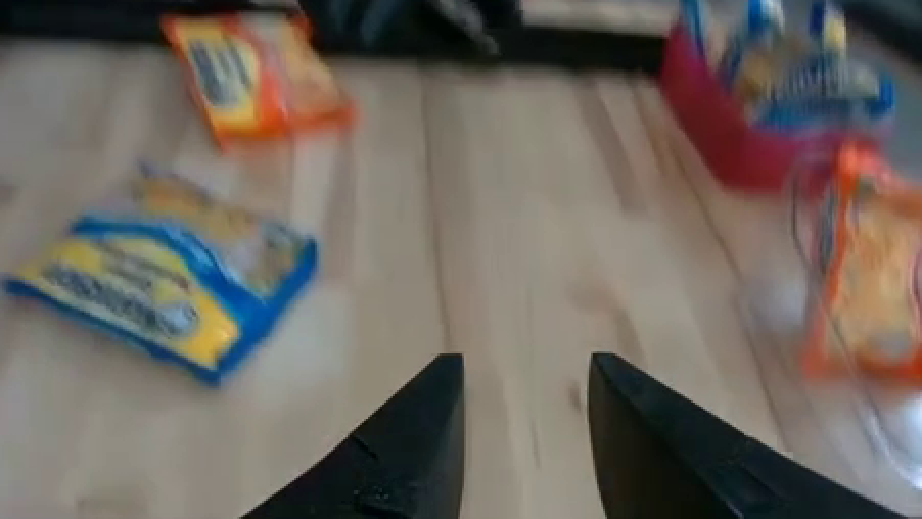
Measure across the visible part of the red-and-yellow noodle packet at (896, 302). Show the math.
True size ≈ 11.9 cm
Opposite edges: (890, 376), (908, 180)
Size in the image = √((908 − 890)² + (376 − 180)²) = 197 px
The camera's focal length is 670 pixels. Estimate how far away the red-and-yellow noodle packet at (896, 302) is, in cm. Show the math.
Depth = focal length × true size ÷ size in the image = 670 × 11.9 ÷ 197 = 40.5 cm
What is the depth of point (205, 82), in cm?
50.7
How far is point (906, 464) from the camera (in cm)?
37.4
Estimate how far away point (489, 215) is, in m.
0.478
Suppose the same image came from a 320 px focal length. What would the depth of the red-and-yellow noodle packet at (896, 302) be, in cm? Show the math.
Depth = focal length × true size ÷ size in the image = 320 × 11.9 ÷ 197 = 19.3 cm
